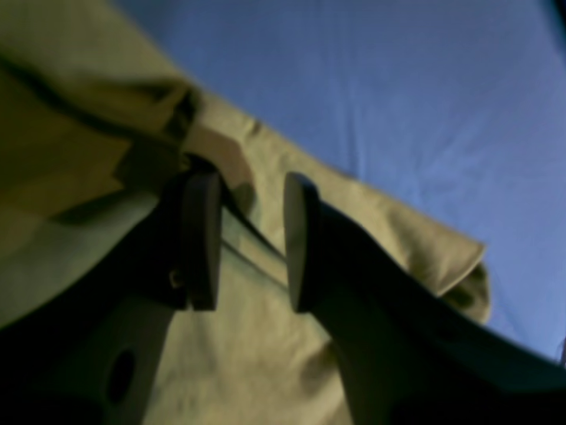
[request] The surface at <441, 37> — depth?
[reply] 18.0 centimeters or so.
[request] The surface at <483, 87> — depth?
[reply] 20.1 centimeters or so.
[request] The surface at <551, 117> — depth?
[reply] 23.9 centimeters or so.
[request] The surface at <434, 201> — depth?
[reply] 19.7 centimeters or so.
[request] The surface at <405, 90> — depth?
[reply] 17.4 centimeters or so.
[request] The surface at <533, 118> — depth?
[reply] 22.9 centimeters or so.
